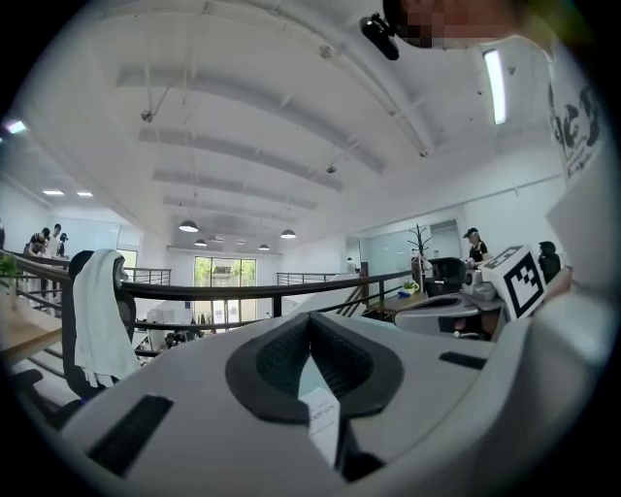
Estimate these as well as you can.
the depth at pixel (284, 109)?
Somewhere near 1.93 meters.

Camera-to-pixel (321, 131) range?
Somewhere near 2.40 meters.

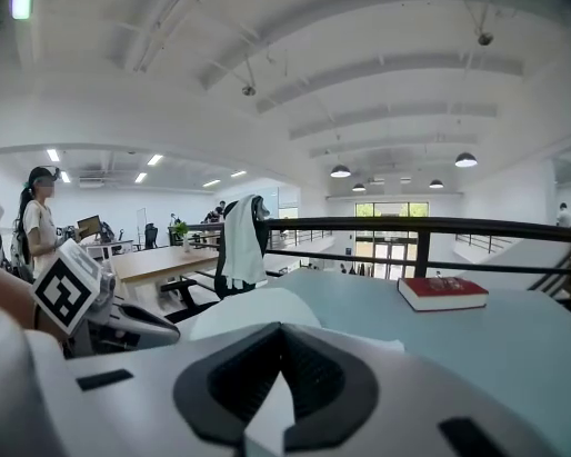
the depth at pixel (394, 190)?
Somewhere near 5.33 meters.

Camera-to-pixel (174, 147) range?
Somewhere near 2.42 meters.

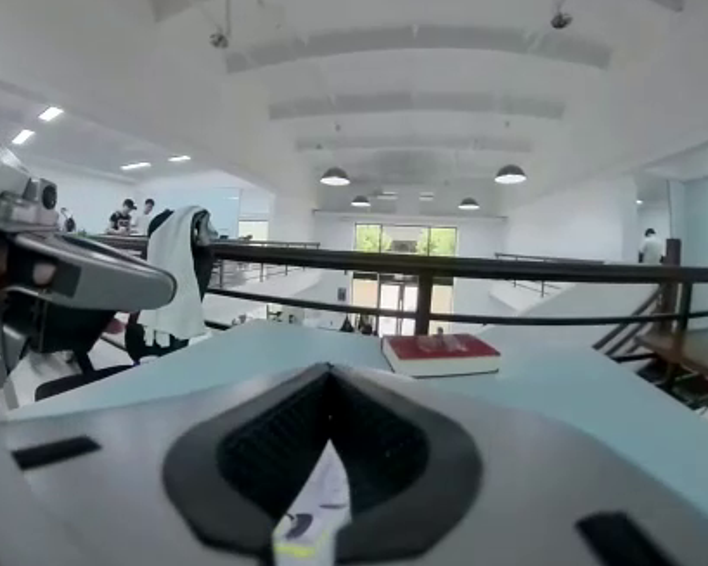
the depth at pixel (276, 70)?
Somewhere near 3.00 meters.

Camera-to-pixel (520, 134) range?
Somewhere near 4.21 meters.

